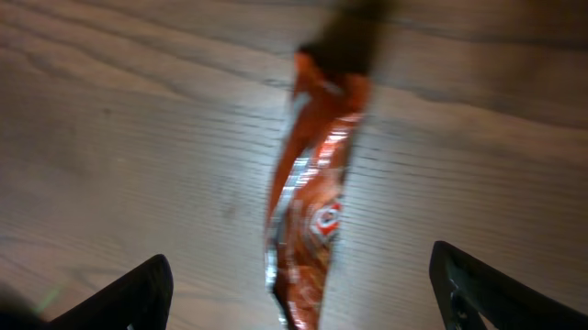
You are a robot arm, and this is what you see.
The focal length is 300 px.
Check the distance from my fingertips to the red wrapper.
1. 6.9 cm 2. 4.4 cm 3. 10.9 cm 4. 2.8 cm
2. 4.4 cm
